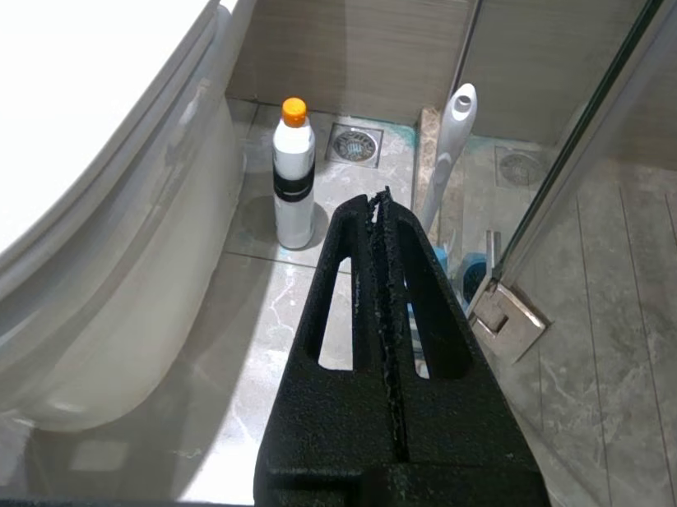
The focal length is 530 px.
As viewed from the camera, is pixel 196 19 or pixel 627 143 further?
pixel 196 19

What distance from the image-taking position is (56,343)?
433 millimetres

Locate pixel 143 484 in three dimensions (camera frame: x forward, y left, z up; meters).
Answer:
(0.679, 0.251, -0.297)

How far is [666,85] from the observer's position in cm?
30.6

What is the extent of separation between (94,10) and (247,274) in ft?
1.51

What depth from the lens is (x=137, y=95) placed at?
16.90 inches

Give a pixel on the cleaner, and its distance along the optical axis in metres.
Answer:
[294,176], 0.737 metres

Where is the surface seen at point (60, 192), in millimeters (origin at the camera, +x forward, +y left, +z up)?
(374, 200, 44)

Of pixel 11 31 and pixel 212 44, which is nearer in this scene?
pixel 11 31

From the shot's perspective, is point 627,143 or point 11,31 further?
point 11,31

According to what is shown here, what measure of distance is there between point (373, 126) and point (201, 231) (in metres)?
0.45

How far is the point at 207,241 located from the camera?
2.660 feet

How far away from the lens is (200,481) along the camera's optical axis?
687 millimetres

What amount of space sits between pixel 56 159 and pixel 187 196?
329 millimetres

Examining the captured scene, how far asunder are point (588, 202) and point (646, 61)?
0.12m

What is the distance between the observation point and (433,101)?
1.00m

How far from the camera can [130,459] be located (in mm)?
693

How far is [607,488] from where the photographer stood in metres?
0.70
